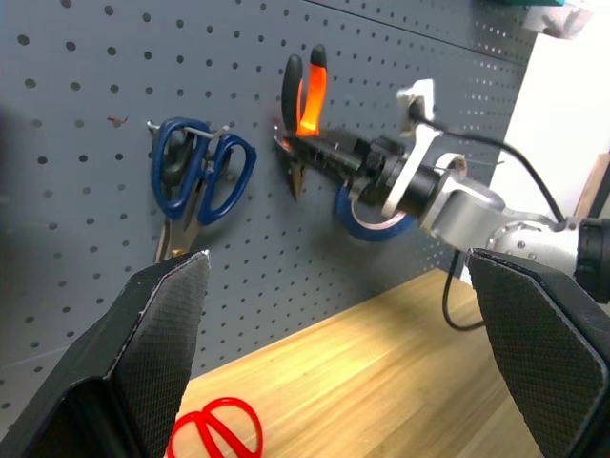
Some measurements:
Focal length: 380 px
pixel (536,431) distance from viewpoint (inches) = 3
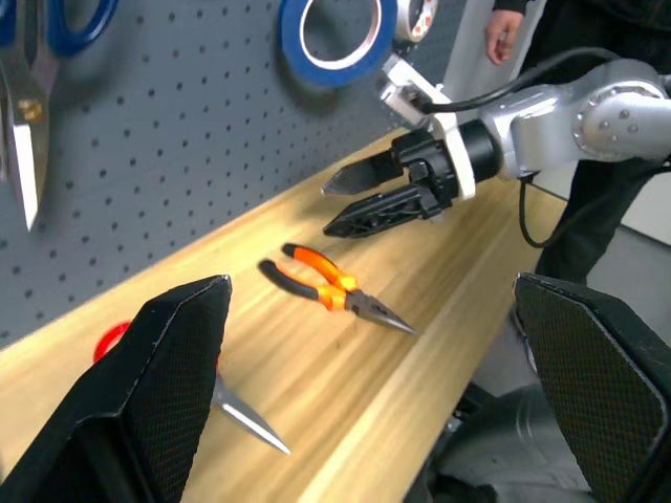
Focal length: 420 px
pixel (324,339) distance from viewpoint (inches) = 14
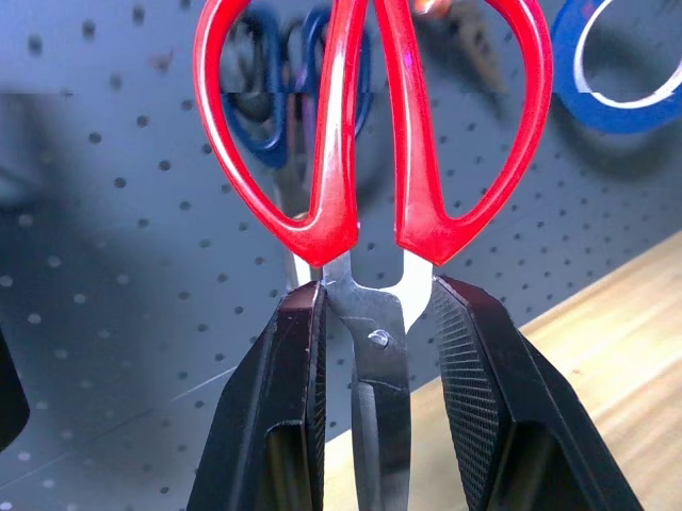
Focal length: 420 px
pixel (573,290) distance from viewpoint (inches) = 15
